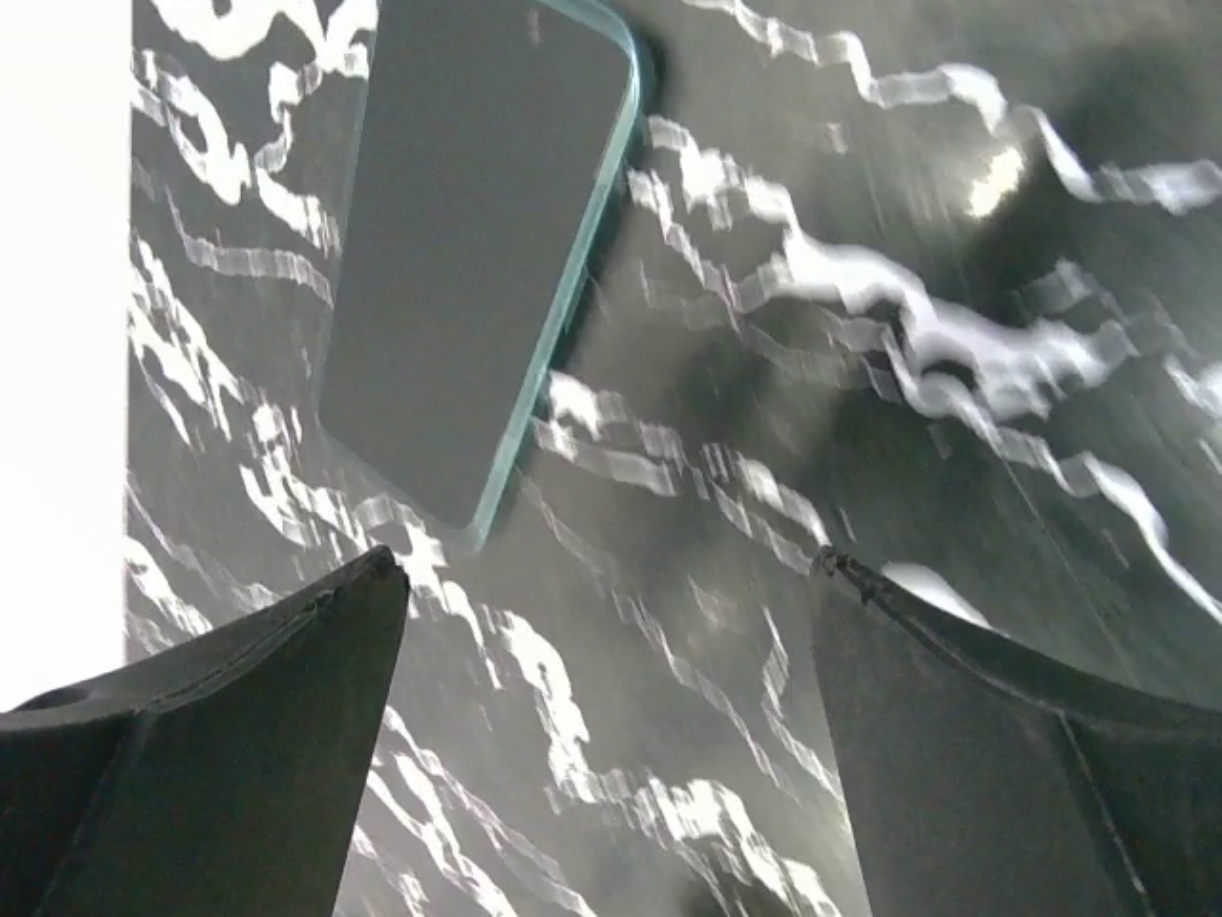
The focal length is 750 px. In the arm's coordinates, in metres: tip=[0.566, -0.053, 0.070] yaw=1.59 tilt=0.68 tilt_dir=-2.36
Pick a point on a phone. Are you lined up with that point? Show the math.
Phone: at (503, 104)
Where the gripper would land if lowered vertically: (699, 481)
Gap right in the picture ~ -0.051 m
Gap up in the picture ~ 0.087 m
Picture right, in the arm's axes = (cos(yaw), sin(yaw)) = (cos(1.59), sin(1.59)) = (-0.019, 1.000)
Picture up, in the arm's axes = (-sin(yaw), cos(yaw)) = (-1.000, -0.019)
Move = gap right * picture right + gap up * picture up = -0.051 * (-0.019, 1.000) + 0.087 * (-1.000, -0.019) = (-0.086, -0.053) m
Goal = tip + move = (0.566, -0.053) + (-0.086, -0.053) = (0.480, -0.106) m
Length of the move = sqrt((-0.086)**2 + (-0.053)**2) = 0.101 m
Lined up (within 0.02 m)? 0.101 >= 0.02, so no
